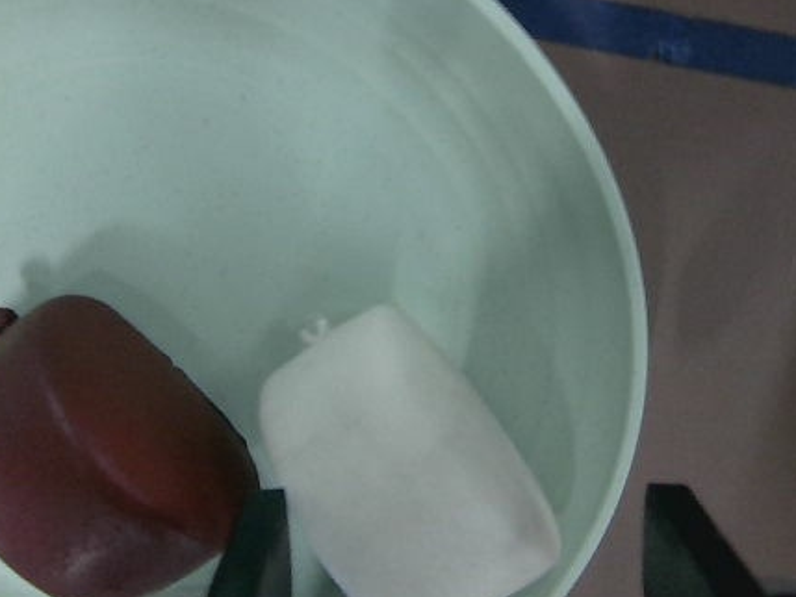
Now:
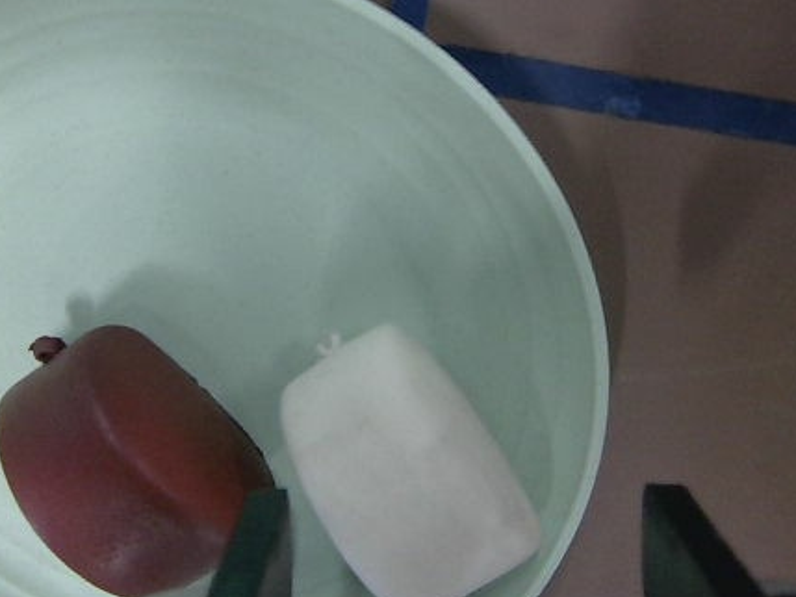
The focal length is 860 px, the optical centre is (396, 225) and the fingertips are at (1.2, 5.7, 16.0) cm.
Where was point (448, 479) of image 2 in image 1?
[451, 487]
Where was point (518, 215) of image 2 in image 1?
[546, 177]
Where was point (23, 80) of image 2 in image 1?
out of view
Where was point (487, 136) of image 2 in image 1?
[515, 81]
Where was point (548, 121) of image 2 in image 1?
[585, 66]
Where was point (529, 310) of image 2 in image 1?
[554, 287]
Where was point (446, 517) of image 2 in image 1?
[449, 530]
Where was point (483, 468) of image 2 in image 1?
[496, 470]
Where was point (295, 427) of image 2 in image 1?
[276, 426]
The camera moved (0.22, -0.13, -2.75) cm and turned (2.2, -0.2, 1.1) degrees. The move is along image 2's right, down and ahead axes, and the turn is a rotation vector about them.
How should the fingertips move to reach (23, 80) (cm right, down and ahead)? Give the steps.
Same point in image 1: out of view, so can't triangulate
Depth: about 18.7 cm
Right of the camera = (x - centre x) * depth / focal length = (23 - 396) * 18.7 / 860 = -8.1 cm
Down from the camera = (y - centre y) * depth / focal length = (80 - 225) * 18.7 / 860 = -3.2 cm
From the fingertips = (right, down, depth) - fingertips = (-8.1, -3.2, 18.7) - (1.2, 5.7, 16.0) = (-9.3, -8.9, 2.7) cm
Would closing now pinch that exact spot? no
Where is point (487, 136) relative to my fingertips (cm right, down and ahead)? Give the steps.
Same point in image 1: (515, 81)
Lens distortion: small
With the camera's turn undone = (515, 81) rotated by (-2.2, 0.2, -1.1) degrees = (515, 112)
Parallax in x = 515 - 487 = 28 px
Pixels from centre = 515 - 396 = 119 px
Depth = (focal length * move right - pixels from centre * move ahead) / parallax = (860 * 0.22 - 119 * (-2.75)) / 28 = (189.2 - (-327.25)) / 28 = 516.45 / 28 = 18.4 cm
Right of the camera = (x - centre x) * depth / focal length = (487 - 396) * 18.4 / 860 = 1.9 cm
Down from the camera = (y - centre y) * depth / focal length = (136 - 225) * 18.4 / 860 = -1.9 cm
From the fingertips = (right, down, depth) - fingertips = (1.9, -1.9, 18.4) - (1.2, 5.7, 16.0) = (0.7, -7.6, 2.4) cm
Would closing now pinch that exact spot? no
